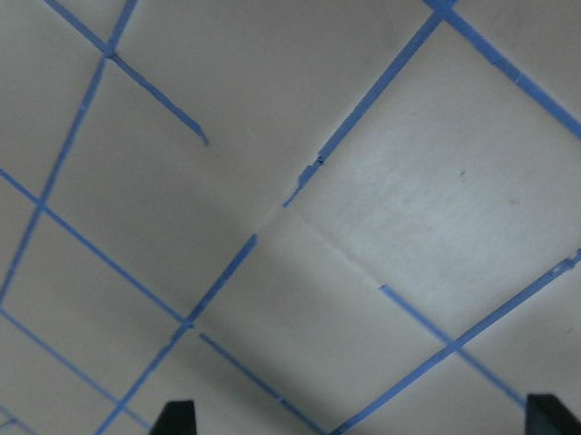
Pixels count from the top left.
Out of the point at (408, 222) and the point at (131, 251), which one is the farther away? Answer in a sentence.
The point at (131, 251) is the farther one.
Out of the point at (118, 48) and the point at (97, 287), which one is the farther away? Answer in a sentence.
The point at (97, 287) is the farther one.
Out of the point at (421, 386) and the point at (490, 261), which one is the farther away? Answer in a sentence.
The point at (421, 386) is the farther one.
What's the as-the-crow-flies distance from the point at (408, 222) to the point at (97, 287)? Use inches. Tell me briefly.
roughly 17.1 inches
Tell me the distance from the viewpoint to the point at (8, 68). Use inches. Answer in a sentence.
It's about 24.3 inches away.
